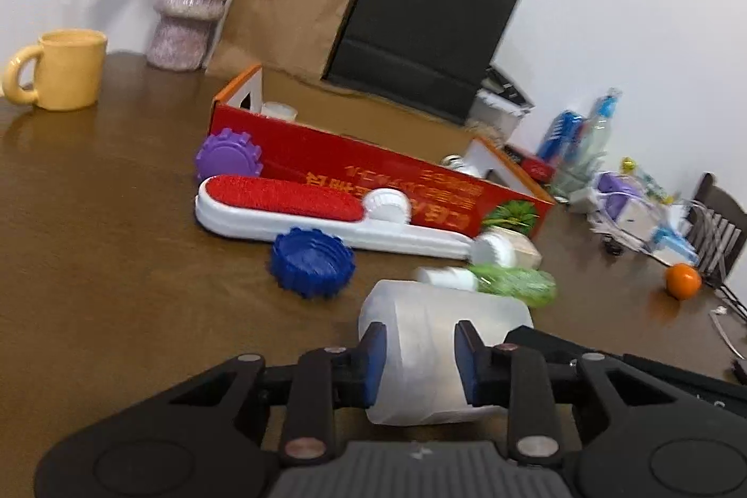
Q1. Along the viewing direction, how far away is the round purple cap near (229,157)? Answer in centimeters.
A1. 26.5 centimeters, roughly.

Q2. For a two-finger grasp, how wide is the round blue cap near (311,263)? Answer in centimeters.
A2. It's about 5.3 centimeters across.

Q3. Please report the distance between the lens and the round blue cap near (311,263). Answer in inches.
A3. Depth: 9.2 inches.

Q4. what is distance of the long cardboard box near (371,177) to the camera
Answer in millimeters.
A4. Close to 325 millimeters.

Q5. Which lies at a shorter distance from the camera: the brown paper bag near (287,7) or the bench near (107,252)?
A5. The closer one is the bench.

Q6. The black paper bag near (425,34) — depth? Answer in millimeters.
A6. That's 598 millimeters.

